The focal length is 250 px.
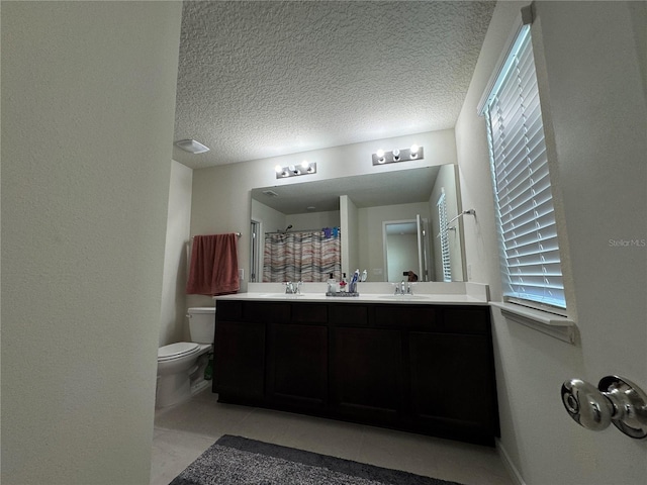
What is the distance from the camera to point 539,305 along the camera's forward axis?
3.30 ft

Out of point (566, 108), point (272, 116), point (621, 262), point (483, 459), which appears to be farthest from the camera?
point (272, 116)

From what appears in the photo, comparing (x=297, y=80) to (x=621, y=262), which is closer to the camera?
(x=621, y=262)

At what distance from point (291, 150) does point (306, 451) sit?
2516mm

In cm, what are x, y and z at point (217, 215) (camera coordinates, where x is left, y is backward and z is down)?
(123, -289, -31)

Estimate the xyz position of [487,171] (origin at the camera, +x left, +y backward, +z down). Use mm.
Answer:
(-944, -1427, -409)

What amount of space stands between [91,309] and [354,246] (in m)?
2.05

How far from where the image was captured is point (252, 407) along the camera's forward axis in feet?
6.59

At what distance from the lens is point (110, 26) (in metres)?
0.60

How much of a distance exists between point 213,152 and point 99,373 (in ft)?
8.23

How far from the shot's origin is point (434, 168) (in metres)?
2.23

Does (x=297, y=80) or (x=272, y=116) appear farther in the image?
(x=272, y=116)

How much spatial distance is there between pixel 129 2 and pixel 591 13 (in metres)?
1.03

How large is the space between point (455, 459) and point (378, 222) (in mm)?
1745

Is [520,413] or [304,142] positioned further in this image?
[304,142]

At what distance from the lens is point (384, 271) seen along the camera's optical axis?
2.30 meters

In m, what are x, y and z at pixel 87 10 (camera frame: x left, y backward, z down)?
(0.53, -0.55, -0.52)

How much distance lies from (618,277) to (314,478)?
5.15ft

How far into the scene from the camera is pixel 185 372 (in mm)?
2234

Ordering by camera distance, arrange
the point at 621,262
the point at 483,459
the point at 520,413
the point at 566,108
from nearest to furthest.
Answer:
the point at 621,262 → the point at 566,108 → the point at 520,413 → the point at 483,459

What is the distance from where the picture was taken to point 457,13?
1.26 m

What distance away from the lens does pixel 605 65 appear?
40cm

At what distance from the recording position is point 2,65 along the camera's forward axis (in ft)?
1.35
